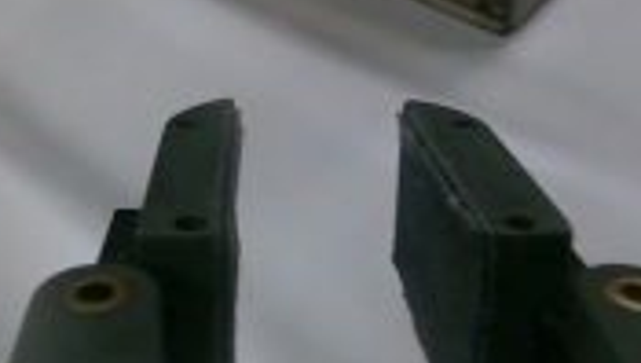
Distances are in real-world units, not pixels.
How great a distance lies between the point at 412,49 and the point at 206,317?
141 mm

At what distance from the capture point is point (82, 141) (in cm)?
20.1

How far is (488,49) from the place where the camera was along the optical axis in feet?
0.65

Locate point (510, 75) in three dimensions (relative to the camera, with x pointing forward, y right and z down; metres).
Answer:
(0.193, 0.045, -0.026)

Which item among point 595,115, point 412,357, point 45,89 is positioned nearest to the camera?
point 412,357

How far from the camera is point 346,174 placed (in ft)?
0.60

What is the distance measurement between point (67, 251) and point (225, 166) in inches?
4.24

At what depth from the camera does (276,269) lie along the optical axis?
0.17 m

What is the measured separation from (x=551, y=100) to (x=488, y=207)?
0.388 ft

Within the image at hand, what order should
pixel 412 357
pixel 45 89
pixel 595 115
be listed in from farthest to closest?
pixel 45 89
pixel 595 115
pixel 412 357

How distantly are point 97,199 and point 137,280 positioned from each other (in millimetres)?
125

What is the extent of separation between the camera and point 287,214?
0.18m

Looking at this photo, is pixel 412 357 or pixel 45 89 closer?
pixel 412 357

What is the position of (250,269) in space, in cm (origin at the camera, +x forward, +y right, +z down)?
(17.1, -1.5, 1.8)

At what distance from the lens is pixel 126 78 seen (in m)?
0.21

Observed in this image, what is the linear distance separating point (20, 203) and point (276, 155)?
64mm

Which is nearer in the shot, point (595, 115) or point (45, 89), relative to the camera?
point (595, 115)

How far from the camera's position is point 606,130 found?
7.09 inches

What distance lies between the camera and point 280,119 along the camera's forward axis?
19.5cm

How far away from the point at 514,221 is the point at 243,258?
10.5 cm

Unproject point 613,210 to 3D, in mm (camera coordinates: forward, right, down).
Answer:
(168, 59, 6)

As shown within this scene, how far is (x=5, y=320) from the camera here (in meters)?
0.17
